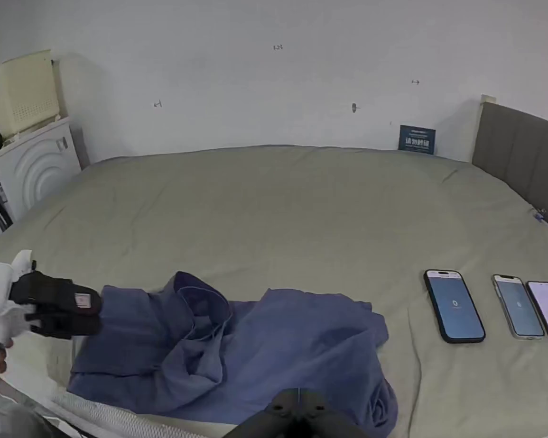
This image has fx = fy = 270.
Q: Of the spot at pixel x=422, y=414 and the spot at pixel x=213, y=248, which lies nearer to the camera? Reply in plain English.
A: Between the spot at pixel x=422, y=414 and the spot at pixel x=213, y=248, the one more in the foreground is the spot at pixel x=422, y=414.
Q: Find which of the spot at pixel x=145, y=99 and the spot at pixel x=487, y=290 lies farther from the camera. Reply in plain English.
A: From the camera's viewpoint, the farther of the spot at pixel x=145, y=99 and the spot at pixel x=487, y=290 is the spot at pixel x=145, y=99.
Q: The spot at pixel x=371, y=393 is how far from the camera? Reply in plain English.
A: The distance between the lens and the spot at pixel x=371, y=393 is 0.193 m.
